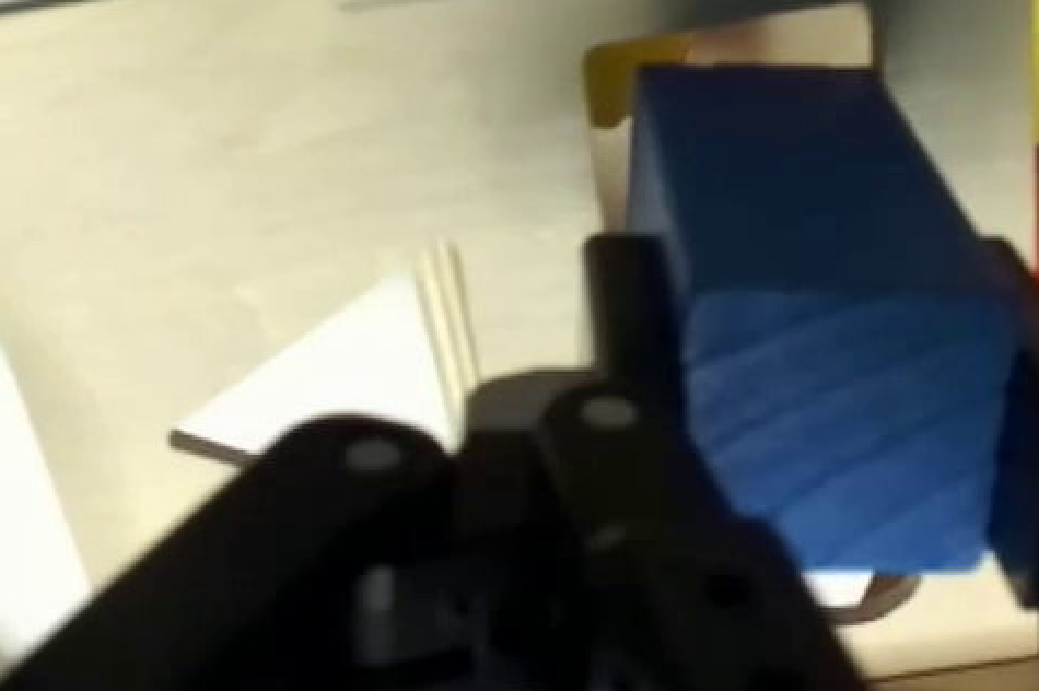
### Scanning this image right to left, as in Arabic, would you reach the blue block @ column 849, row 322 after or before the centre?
Before

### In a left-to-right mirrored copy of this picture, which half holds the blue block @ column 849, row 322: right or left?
Left

